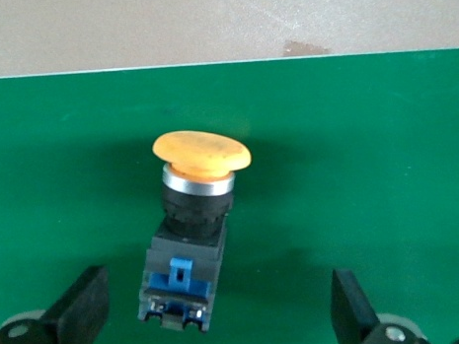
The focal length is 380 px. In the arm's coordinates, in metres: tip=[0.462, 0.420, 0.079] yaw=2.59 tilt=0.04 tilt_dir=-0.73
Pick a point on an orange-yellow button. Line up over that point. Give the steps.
Orange-yellow button: pixel (189, 235)
Where the gripper would land: (223, 277)
Gap right in the picture ≈ -0.011 m
Gap up in the picture ≈ 0.025 m
Picture right, in the arm's axes = (cos(yaw), sin(yaw)) = (cos(2.59), sin(2.59)) = (-0.852, 0.524)
Picture up, in the arm's axes = (-sin(yaw), cos(yaw)) = (-0.524, -0.852)
Move = gap right × picture right + gap up × picture up = -0.011 × (-0.852, 0.524) + 0.025 × (-0.524, -0.852) = (-0.004, -0.027) m
New position = tip + move = (0.462, 0.420) + (-0.004, -0.027) = (0.458, 0.393) m
Distance to move = √((-0.004)² + (-0.027)²) = 0.027 m
Lined up before the move (within 0.02 m)? 0.027 ≥ 0.02, so no
